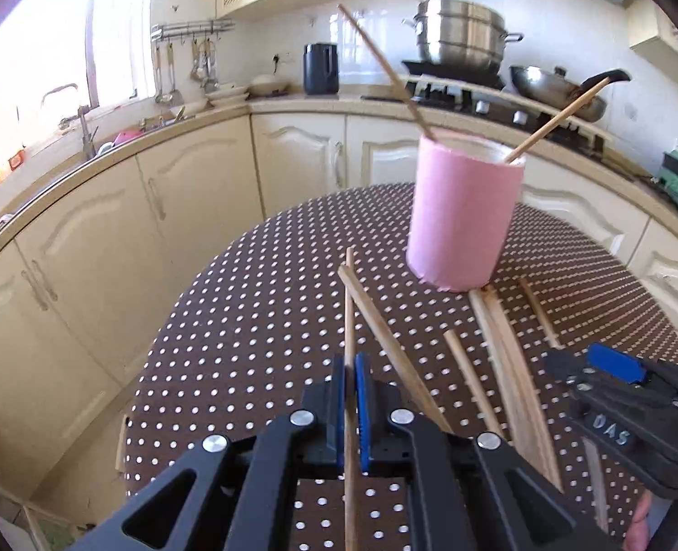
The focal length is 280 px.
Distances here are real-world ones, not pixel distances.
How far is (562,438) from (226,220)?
106.1 cm

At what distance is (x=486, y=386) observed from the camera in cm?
14.7

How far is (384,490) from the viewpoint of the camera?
0.106 meters

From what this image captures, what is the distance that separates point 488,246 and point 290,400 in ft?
0.569

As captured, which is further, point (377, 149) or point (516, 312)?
point (377, 149)

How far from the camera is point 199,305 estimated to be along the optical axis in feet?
0.673

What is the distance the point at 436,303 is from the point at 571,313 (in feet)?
0.455

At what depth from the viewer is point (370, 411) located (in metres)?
0.079

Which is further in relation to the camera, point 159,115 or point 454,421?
point 159,115

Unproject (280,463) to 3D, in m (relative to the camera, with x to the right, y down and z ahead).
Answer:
(-0.014, 0.044, 0.055)

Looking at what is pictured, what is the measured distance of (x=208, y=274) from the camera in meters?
0.235

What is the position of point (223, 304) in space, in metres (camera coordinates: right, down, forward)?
(-0.091, 0.022, 0.207)

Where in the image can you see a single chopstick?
(348, 315)

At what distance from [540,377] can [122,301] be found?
38.87 inches

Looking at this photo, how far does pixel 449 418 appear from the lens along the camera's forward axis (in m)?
0.134

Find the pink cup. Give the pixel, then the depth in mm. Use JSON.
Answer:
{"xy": [461, 219], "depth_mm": 176}

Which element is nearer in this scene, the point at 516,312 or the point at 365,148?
the point at 516,312

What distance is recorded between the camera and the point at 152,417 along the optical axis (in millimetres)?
130

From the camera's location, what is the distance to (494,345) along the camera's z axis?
16.6 cm
